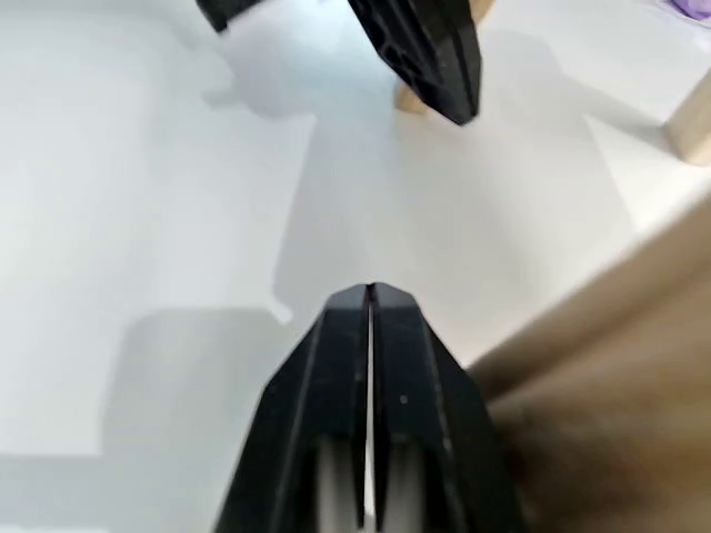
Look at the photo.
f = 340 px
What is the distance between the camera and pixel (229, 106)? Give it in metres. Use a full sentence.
From the lens, pixel (229, 106) is about 0.159 metres away.
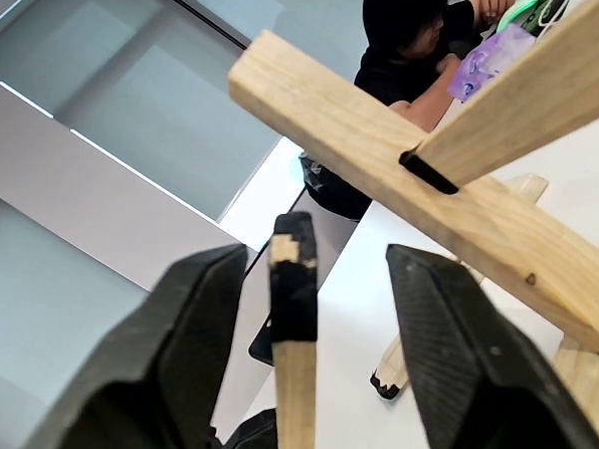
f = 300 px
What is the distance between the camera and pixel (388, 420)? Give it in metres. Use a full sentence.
From the lens, pixel (388, 420) is about 0.258 metres away.
